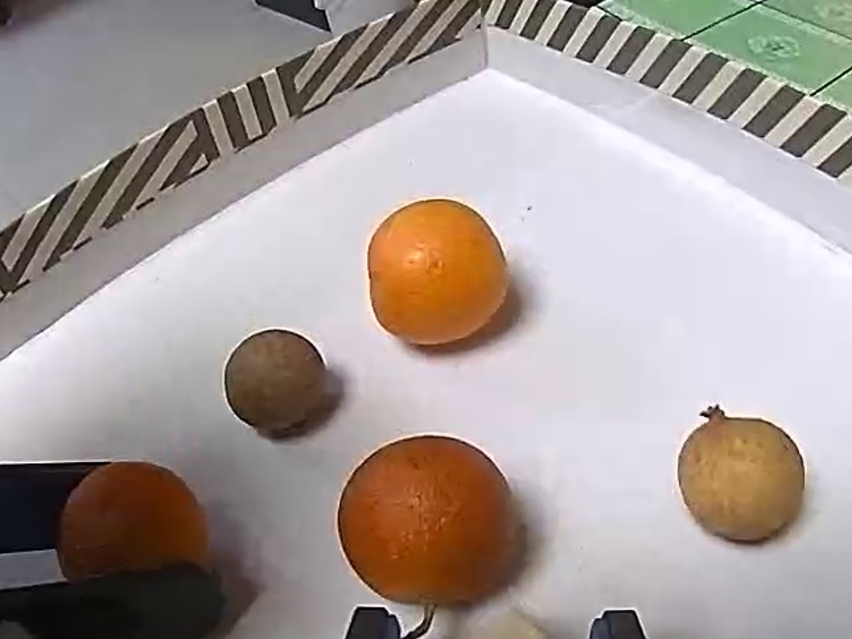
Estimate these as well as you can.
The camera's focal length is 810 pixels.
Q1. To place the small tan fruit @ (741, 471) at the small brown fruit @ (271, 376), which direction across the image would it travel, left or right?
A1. Left

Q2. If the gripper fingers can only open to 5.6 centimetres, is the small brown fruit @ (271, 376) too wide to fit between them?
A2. No

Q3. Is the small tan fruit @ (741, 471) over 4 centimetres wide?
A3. No

